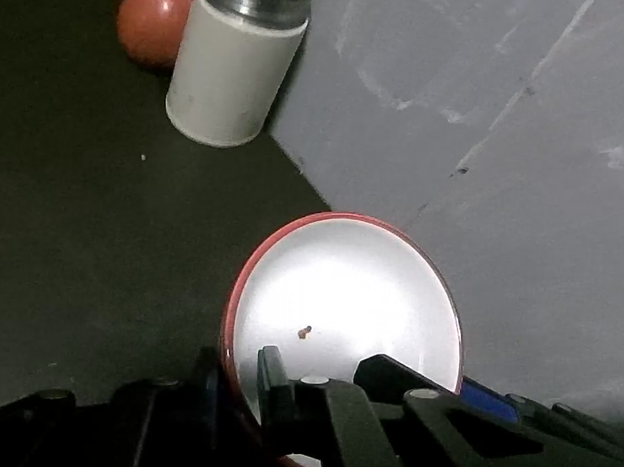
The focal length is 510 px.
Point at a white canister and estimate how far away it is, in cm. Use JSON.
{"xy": [247, 24], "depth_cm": 24.3}
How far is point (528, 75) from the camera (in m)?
0.185
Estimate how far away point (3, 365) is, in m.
0.195
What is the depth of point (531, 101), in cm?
18.9
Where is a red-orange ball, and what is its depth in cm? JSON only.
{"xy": [153, 12], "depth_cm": 29.0}
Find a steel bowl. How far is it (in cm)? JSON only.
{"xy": [337, 290], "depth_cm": 18.6}
